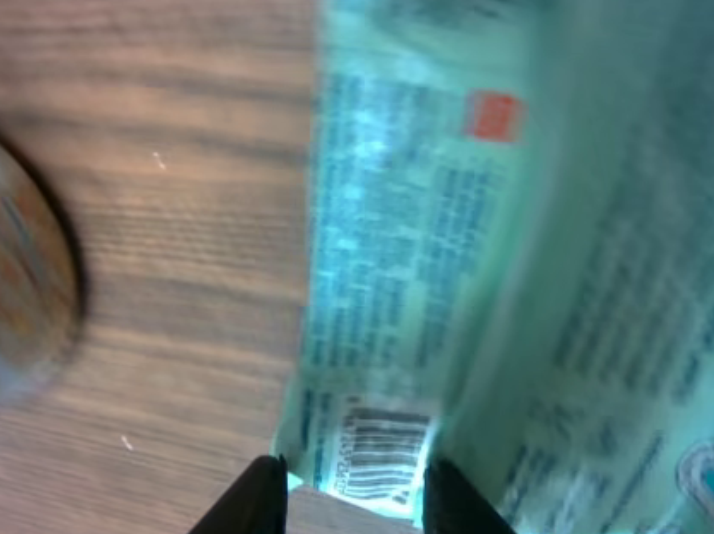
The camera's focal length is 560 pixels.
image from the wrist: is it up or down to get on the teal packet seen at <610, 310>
up
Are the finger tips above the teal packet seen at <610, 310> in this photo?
no
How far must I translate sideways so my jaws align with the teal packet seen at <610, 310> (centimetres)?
right by 4.1
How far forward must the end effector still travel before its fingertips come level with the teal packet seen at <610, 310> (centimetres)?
0.8
